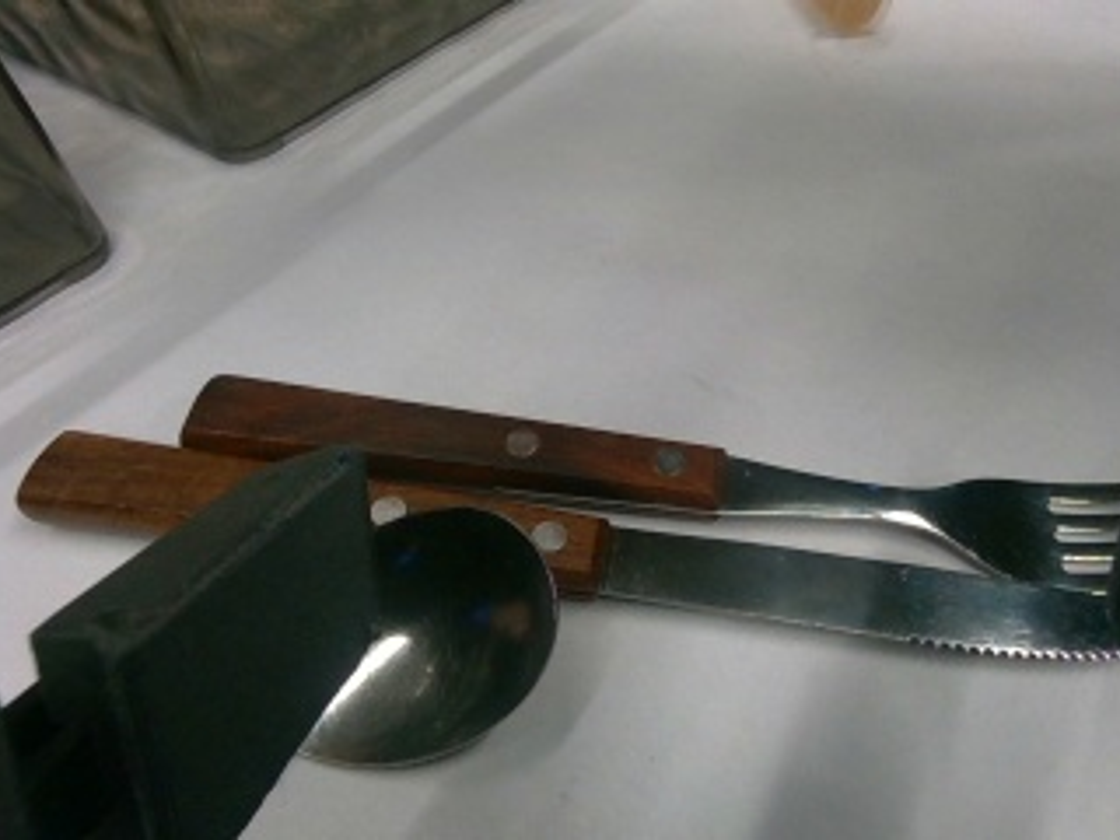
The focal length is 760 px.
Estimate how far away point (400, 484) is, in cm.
13.1
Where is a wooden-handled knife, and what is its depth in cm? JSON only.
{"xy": [841, 596], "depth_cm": 13.1}
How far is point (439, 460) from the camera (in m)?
0.134
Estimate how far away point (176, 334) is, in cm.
15.8
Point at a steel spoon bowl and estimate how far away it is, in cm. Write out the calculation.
Position in the image: (439, 631)
Endpoints: (405, 766), (489, 514)
Size in pixels = sqrt((489 - 405)^2 + (766 - 514)^2) = 266 px
Real size ≈ 3.8 cm
Distance from the camera = focal length * real size / size in pixels = 760 * 3.8 / 266 = 10.9 cm
